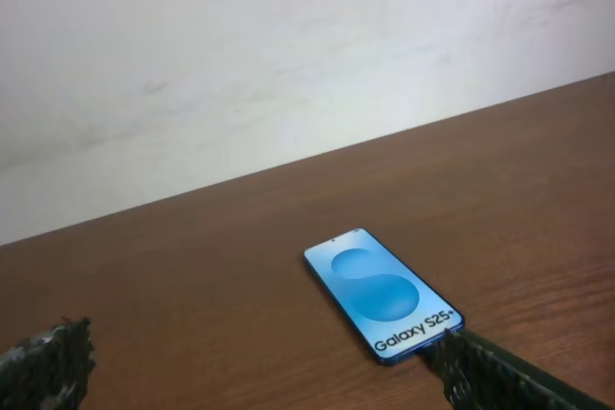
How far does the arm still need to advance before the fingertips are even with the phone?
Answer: About 0.166 m.
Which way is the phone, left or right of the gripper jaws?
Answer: Right.
